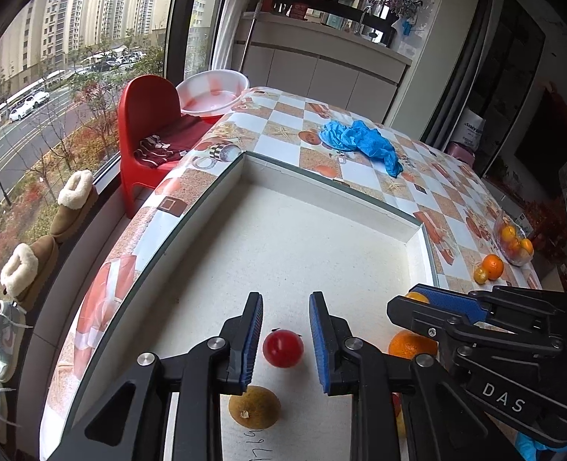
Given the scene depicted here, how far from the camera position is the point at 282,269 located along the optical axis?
7.14 inches

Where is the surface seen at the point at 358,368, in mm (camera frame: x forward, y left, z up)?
(68, -26, -47)

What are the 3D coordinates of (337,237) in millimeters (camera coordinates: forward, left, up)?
(221, -51, -7)

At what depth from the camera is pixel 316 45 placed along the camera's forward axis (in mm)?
1137

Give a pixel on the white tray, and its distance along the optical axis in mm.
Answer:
(322,180), 228 mm

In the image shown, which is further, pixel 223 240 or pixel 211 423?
pixel 223 240

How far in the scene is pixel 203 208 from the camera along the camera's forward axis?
178 mm

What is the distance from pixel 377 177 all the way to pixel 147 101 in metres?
0.782

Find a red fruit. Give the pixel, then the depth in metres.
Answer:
(283, 348), 0.114 metres

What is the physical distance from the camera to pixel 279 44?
1154 mm

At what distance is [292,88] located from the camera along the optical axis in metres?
1.382

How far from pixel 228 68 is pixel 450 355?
5.605ft

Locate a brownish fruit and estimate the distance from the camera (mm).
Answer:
[254,406], 90 mm

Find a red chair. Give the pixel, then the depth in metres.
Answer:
(144, 123), 0.652 metres

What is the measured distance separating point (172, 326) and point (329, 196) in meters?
0.187

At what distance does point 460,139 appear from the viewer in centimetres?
130.4

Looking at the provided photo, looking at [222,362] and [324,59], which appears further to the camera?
[324,59]

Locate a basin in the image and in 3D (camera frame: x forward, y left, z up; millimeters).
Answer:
(212, 93), at (1087, 391, 753)

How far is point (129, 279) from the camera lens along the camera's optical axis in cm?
14.1

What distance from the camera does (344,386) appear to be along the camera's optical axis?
6.3 cm

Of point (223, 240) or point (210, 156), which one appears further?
point (210, 156)

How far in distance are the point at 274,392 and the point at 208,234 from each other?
13.1 centimetres
